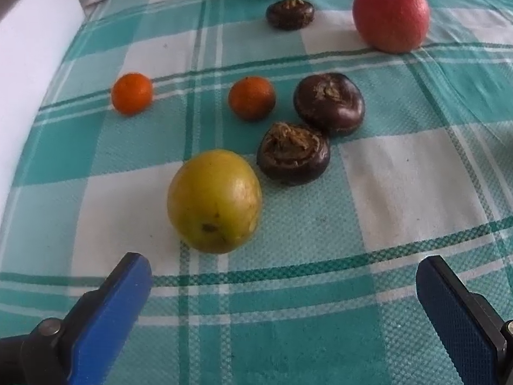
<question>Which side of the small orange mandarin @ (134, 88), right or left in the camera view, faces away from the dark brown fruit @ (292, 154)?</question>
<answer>Left</answer>
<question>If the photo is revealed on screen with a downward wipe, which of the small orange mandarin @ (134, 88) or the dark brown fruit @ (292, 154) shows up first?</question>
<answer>The small orange mandarin</answer>
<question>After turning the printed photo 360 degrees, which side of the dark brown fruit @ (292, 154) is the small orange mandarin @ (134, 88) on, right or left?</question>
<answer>Left</answer>
